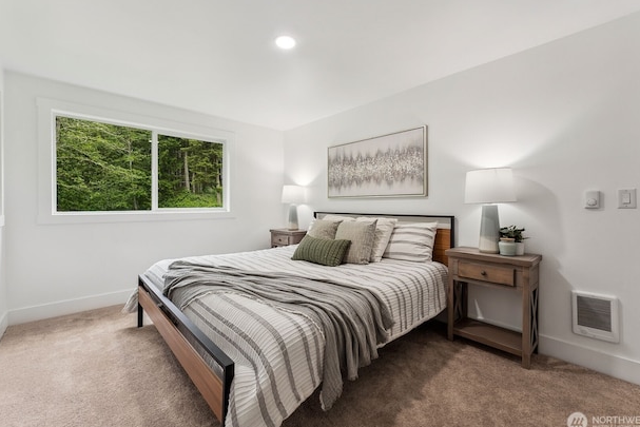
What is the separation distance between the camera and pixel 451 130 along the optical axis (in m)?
2.81

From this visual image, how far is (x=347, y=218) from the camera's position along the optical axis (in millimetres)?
3368

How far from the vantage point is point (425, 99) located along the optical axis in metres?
2.99

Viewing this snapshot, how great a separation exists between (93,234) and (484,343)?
3936 millimetres

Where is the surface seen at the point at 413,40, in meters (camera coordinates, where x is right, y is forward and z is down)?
(0.70, 2.19, -1.29)

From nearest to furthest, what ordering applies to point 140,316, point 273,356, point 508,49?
point 273,356 → point 508,49 → point 140,316

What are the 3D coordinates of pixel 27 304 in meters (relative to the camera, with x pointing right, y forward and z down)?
(-2.82, 2.94, 0.88)

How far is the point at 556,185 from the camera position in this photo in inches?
86.6

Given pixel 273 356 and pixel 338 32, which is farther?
pixel 338 32

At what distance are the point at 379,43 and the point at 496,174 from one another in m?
1.34

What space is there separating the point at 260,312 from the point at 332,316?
1.17ft

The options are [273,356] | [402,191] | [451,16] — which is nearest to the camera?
[273,356]

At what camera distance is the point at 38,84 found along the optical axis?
293cm

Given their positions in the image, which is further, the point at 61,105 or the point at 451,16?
the point at 61,105

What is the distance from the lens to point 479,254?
7.34ft

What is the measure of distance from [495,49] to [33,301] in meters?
4.75

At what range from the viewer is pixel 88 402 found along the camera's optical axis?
174 cm

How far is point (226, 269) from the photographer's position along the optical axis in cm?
228

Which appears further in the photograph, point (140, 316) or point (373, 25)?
point (140, 316)

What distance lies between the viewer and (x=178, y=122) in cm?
381

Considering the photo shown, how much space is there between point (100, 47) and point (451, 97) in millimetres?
3018

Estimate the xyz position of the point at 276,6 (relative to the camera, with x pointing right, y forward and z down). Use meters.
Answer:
(-0.27, 1.88, -1.31)

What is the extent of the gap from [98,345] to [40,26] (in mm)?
2388
